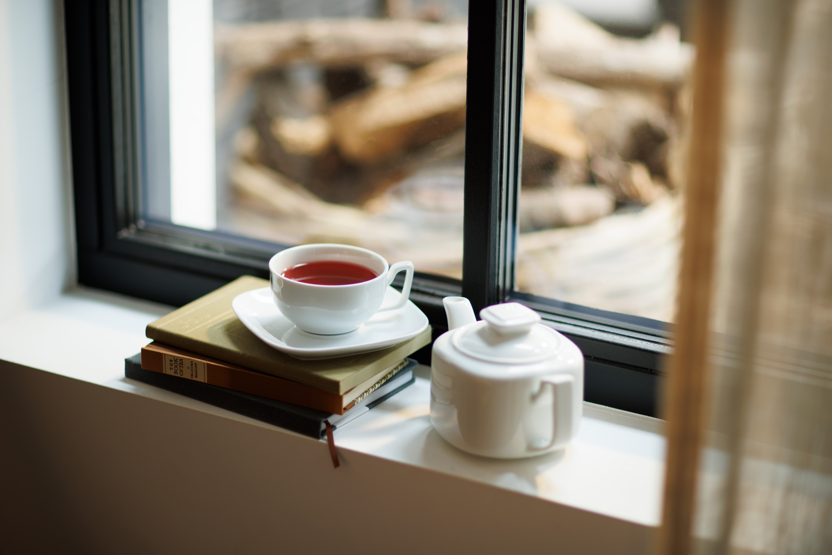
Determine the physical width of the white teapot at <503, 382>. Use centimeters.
11
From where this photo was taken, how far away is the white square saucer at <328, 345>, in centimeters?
78
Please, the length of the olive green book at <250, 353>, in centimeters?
21
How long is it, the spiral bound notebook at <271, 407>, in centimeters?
23
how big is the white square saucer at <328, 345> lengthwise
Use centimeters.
14
